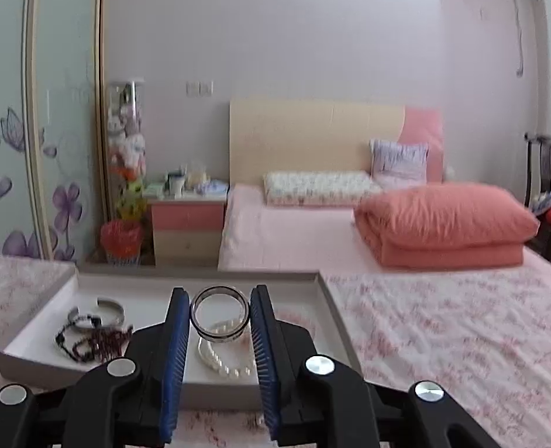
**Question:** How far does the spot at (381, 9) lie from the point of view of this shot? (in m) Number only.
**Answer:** 2.11

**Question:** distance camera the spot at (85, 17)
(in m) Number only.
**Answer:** 1.75

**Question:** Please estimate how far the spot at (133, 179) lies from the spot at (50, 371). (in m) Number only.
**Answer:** 2.07

